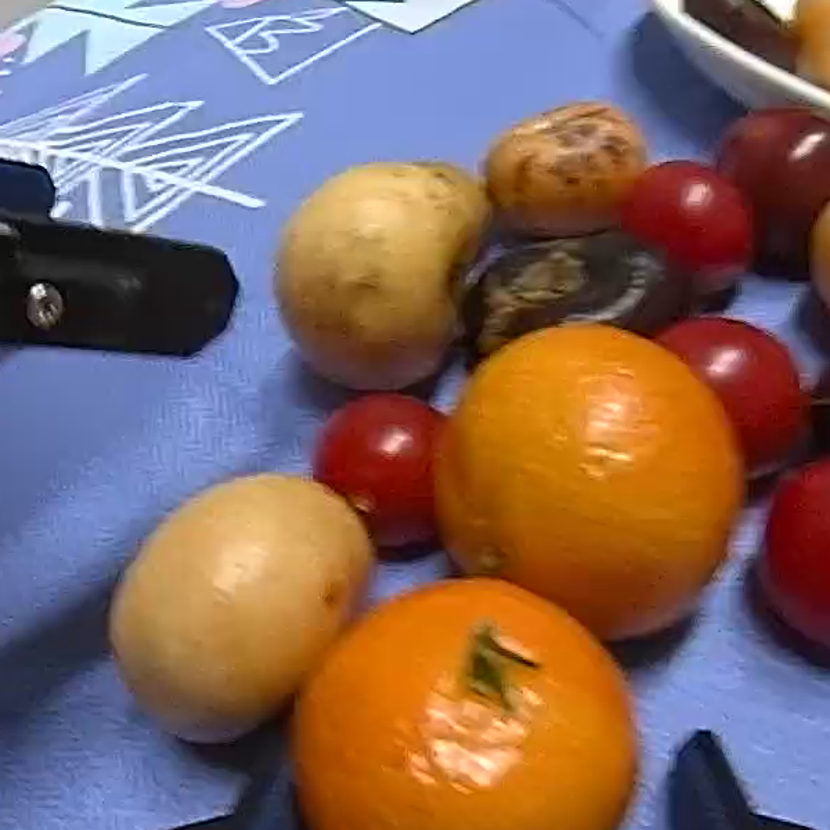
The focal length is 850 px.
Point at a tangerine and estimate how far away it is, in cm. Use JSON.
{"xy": [468, 753], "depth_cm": 9.4}
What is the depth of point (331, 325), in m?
0.150
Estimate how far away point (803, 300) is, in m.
0.188
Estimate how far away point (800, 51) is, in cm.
22.2
